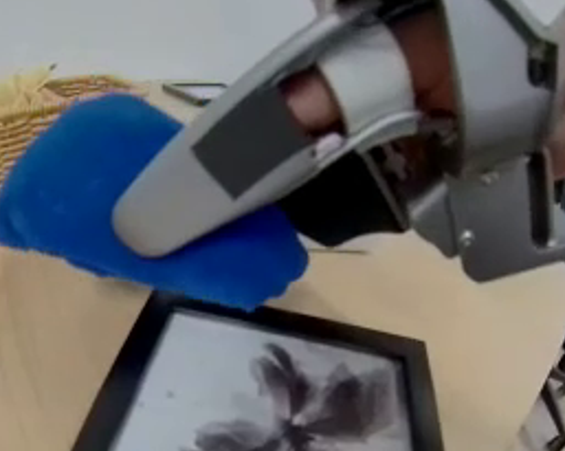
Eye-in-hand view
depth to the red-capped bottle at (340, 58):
No red-capped bottle visible
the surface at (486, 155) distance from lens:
10.4 centimeters
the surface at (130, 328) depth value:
16.1 centimeters
